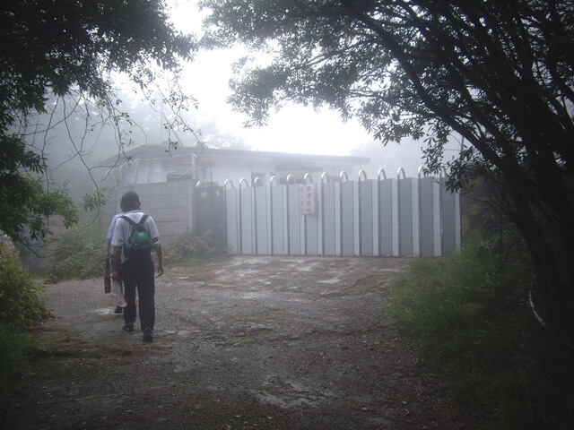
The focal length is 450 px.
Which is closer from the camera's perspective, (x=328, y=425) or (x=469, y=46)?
(x=328, y=425)

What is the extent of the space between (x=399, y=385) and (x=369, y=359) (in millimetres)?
599

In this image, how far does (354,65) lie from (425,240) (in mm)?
4803

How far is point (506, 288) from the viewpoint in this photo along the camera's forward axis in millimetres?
4648

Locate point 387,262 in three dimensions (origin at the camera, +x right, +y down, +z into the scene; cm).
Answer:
(196, 94, 872)

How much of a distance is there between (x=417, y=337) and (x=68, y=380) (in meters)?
3.36

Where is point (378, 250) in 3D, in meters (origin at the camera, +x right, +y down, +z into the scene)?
(2.00, 0.77, 9.70)

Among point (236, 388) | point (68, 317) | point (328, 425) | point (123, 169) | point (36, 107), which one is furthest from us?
point (123, 169)

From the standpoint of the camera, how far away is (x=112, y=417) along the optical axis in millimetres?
3137

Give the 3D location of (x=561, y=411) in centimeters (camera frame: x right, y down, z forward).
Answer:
(177, 127, 287)

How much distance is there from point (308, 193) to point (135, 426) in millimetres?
8494

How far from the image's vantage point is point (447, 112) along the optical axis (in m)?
4.06

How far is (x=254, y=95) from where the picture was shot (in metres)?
5.36

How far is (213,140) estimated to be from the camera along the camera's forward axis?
3350 centimetres

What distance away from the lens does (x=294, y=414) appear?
127 inches

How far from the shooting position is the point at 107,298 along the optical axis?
7762 mm

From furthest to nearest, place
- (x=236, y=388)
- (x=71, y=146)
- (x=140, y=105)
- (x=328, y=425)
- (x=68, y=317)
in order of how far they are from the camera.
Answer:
(x=140, y=105) → (x=71, y=146) → (x=68, y=317) → (x=236, y=388) → (x=328, y=425)

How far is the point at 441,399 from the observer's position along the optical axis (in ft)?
11.5

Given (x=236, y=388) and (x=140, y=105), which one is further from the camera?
(x=140, y=105)

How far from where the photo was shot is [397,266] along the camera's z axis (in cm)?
827

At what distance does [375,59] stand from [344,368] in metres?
3.50

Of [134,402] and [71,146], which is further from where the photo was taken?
[71,146]

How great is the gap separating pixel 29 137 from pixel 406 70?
58.9ft
